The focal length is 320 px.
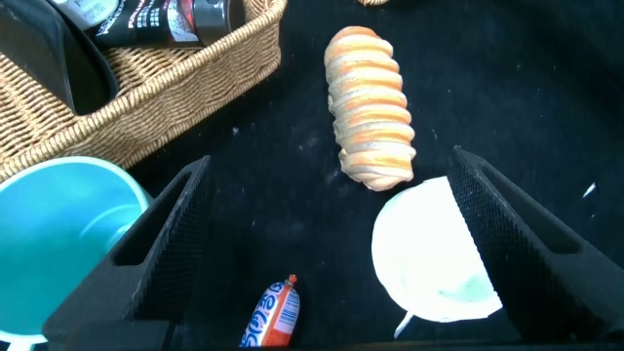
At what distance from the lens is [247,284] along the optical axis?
0.741 feet

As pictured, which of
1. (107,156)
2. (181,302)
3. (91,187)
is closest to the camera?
(181,302)

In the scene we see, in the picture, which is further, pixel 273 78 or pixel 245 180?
pixel 273 78

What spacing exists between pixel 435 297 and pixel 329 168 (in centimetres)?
12.5

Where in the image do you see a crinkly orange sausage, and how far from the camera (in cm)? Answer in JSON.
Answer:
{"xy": [273, 314], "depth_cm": 19.6}

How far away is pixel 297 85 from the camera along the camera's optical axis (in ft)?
0.933

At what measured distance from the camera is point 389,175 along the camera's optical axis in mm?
229

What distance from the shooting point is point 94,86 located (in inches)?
9.16

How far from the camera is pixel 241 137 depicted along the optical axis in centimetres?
26.3

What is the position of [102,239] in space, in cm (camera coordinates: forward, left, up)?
(21.6, 14.0, -4.5)

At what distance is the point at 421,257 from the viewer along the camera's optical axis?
23.6cm

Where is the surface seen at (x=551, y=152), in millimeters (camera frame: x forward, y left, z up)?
(287, -226, 20)

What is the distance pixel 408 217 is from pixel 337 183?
0.061m

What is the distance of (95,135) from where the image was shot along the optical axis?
19.2 cm

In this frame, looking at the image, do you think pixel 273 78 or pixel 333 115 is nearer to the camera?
pixel 333 115

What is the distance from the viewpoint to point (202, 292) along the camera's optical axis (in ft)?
0.726

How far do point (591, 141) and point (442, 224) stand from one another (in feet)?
0.608

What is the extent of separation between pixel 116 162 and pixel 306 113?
0.153 m
